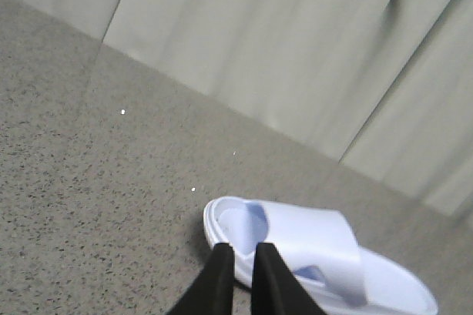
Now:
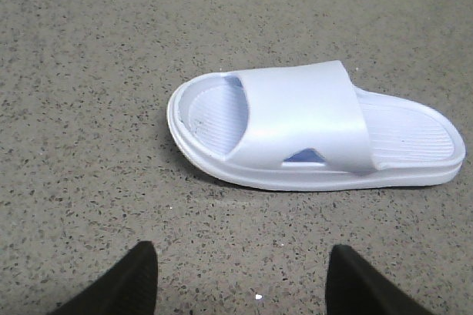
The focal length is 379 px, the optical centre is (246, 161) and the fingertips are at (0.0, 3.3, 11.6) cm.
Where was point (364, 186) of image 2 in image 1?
out of view
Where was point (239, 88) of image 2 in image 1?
[258, 213]
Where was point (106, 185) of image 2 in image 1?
[141, 259]
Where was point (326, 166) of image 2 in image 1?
[325, 287]
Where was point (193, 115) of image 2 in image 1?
[221, 222]
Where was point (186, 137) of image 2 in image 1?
[218, 233]
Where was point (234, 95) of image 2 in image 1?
[251, 219]
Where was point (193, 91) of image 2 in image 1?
[224, 205]
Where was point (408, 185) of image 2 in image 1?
out of view
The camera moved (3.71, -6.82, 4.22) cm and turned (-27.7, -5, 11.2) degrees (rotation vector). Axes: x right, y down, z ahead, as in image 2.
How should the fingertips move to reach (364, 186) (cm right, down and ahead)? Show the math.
Same point in image 1: out of view, so can't triangulate
Depth: about 28.2 cm
Right of the camera = (x - centre x) * depth / focal length = (364 - 246) * 28.2 / 379 = 8.8 cm
Down from the camera = (y - centre y) * depth / focal length = (186 - 161) * 28.2 / 379 = 1.9 cm
Offset = (right, down, depth) - fingertips = (8.8, 1.9, 28.2) - (0.0, 3.3, 11.6) = (8.8, -1.4, 16.6) cm
Between the fingers? no
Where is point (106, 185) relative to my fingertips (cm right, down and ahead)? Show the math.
Same point in image 1: (141, 259)
Lens distortion: small
Without the rotation = (141, 259) rotated by (27.7, 5, -11.2) degrees = (180, 88)
Parallax in y = 88 - 185 = -97 px
Pixels from centre = 88 - 161 = -73 px
Depth = (focal length * move down - pixels from centre * move ahead) / parallax = (379 * (-6.82) - (-73) * 4.22) / (-97) = (-2584.78 - (-308.06)) / (-97) = -2276.72 / (-97) = 23.5 cm
Right of the camera = (x - centre x) * depth / focal length = (106 - 246) * 23.5 / 379 = -8.7 cm
Down from the camera = (y - centre y) * depth / focal length = (185 - 161) * 23.5 / 379 = 1.5 cm
Offset = (right, down, depth) - fingertips = (-8.7, 1.5, 23.5) - (0.0, 3.3, 11.6) = (-8.7, -1.8, 11.9) cm
Between the fingers? no
